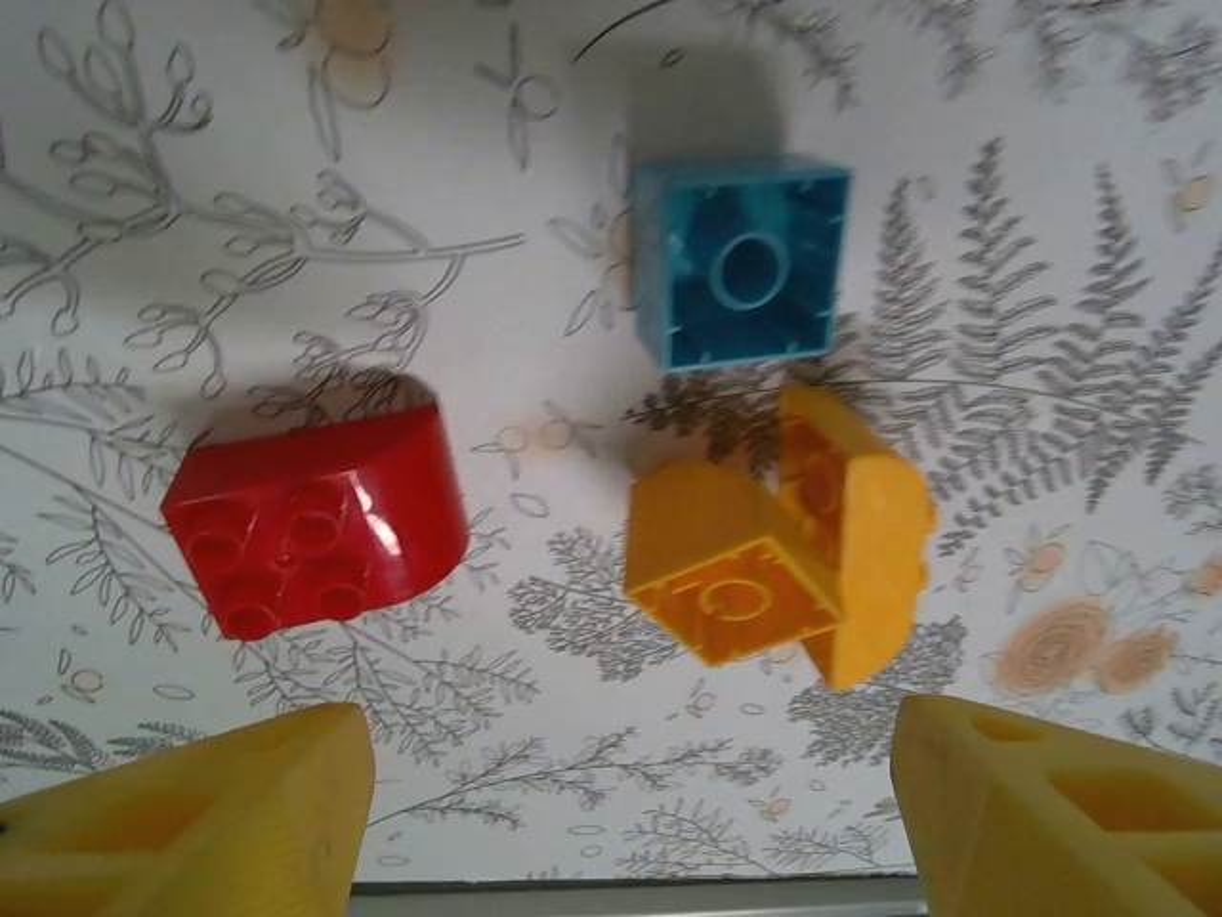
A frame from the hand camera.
If pixel rows were numbered from the bottom of the photo upward, which of the blue brick near (739,258) or the red rounded brick near (316,526) would sit on a lower-numbered row? The red rounded brick
Once the picture is rotated 180 degrees, which would have the smaller top-origin y pixel value, the red rounded brick near (316,526) or the blue brick near (739,258)? The red rounded brick
To push the red rounded brick near (316,526) away from the blue brick near (739,258), should I put my hand on the right or left side of the red rounded brick near (316,526), as seen from the camera? Right
If this photo were mirrored left-to-right, would the blue brick near (739,258) then appear to the left of the red rounded brick near (316,526)? Yes
